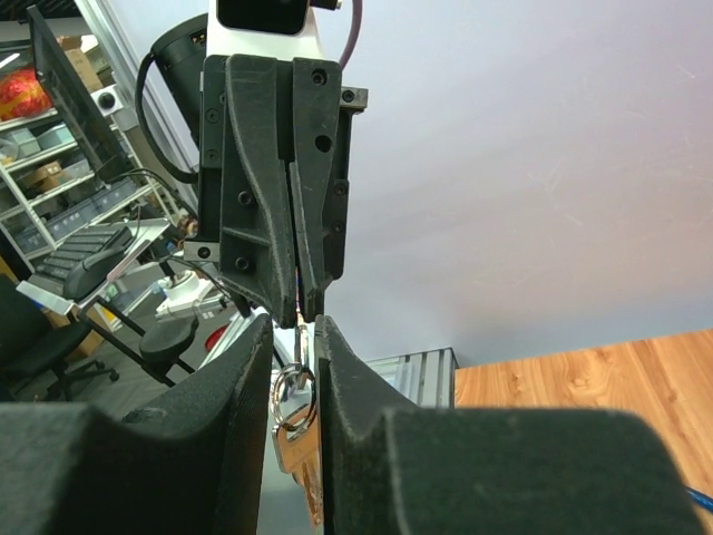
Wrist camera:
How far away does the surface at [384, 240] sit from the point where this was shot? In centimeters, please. 74.7 cm.
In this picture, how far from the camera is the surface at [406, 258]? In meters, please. 0.756 m.
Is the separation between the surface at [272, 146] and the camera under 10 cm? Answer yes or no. No.
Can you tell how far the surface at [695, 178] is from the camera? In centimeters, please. 62.4 cm.
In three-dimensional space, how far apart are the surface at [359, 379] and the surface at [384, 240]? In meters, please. 0.658 m.
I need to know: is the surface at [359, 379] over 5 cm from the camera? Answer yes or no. Yes.
